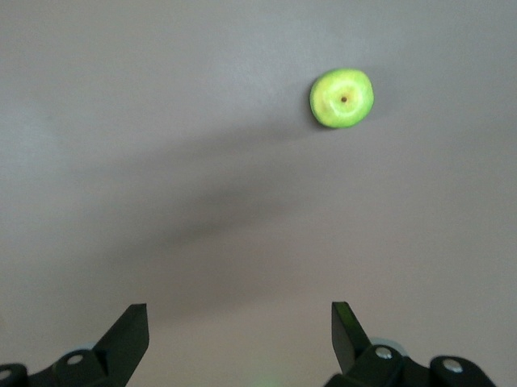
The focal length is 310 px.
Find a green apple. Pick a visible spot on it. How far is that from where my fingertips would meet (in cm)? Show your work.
Where the fingertips would meet: pixel (239, 308), depth: about 16.4 cm
Green apple: pixel (342, 93), depth: about 39.1 cm
Forward = object depth - fingertip depth = 39.1 - 16.4 = 22.7 cm
Right of the fingertips: about 11.3 cm
Down from the fingertips: about -18.7 cm
Total distance = sqrt(forward^2 + right^2 + down^2) = sqrt(22.7^2 + 11.3^2 + (-18.7)^2) = 31.5 cm
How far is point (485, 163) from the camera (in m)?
0.476
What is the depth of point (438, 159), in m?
0.474
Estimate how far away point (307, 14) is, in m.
0.416
